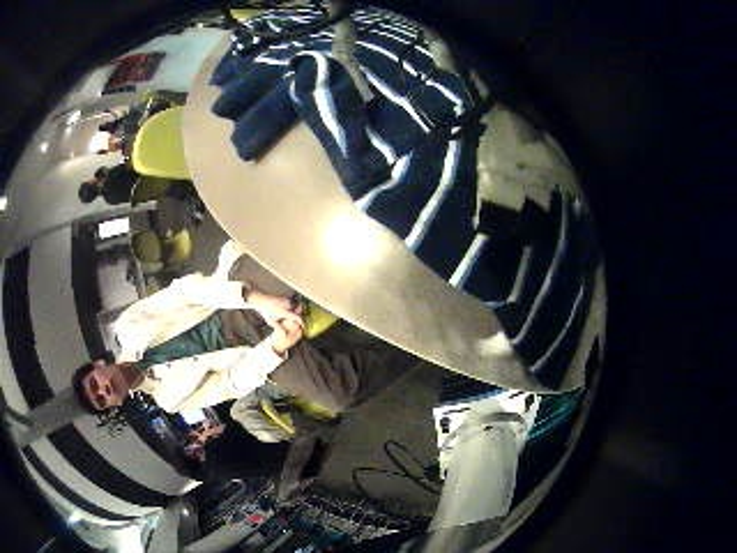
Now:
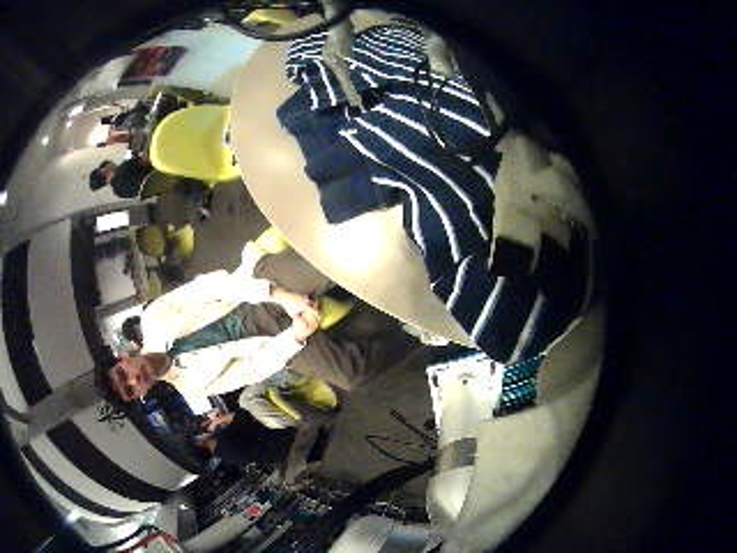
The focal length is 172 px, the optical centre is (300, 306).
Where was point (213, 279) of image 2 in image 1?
[189, 283]
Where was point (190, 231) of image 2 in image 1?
[185, 236]
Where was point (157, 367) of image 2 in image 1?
[129, 378]
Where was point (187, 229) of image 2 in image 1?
[183, 234]
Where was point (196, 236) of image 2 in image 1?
[192, 240]
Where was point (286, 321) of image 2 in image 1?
[267, 329]
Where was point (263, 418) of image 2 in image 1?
[255, 431]
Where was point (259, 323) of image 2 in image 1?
[237, 332]
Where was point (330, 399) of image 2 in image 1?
[329, 411]
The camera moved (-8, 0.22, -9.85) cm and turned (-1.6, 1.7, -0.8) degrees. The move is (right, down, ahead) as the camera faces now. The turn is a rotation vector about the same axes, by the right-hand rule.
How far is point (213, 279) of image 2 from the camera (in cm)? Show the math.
Match in image 1: (189, 283)
Lens distortion: too large to triangulate
Depth ≈ 64.9 cm
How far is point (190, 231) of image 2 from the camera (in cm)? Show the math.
Match in image 1: (185, 236)
Lens distortion: too large to triangulate
Depth ≈ 214.8 cm
